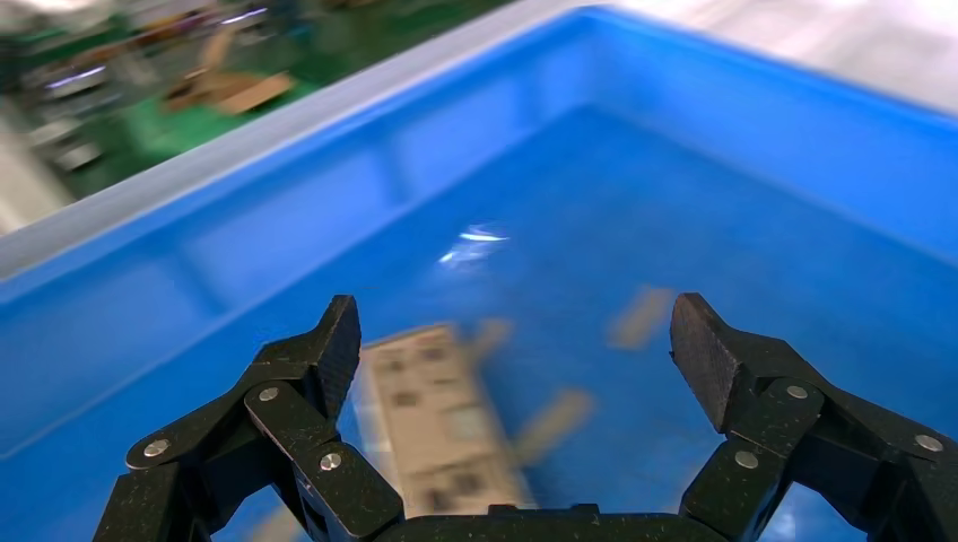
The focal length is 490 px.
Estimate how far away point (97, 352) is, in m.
0.226
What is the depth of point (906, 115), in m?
0.251
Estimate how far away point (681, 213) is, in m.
0.301
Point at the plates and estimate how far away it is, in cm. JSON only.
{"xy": [440, 422], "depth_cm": 19.2}
